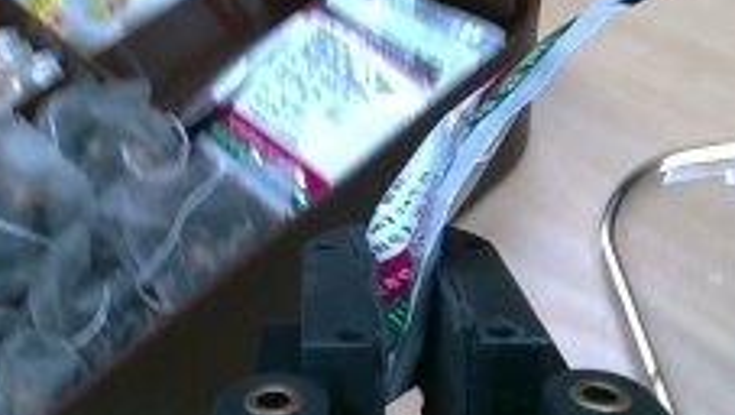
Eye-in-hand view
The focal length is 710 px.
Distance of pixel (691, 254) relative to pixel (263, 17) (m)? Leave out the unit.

0.193

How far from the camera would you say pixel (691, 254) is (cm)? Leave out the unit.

23.4

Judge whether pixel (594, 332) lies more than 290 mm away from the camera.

no

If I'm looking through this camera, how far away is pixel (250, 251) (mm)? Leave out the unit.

178

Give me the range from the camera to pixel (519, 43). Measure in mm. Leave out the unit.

220

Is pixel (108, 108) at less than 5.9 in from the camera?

no

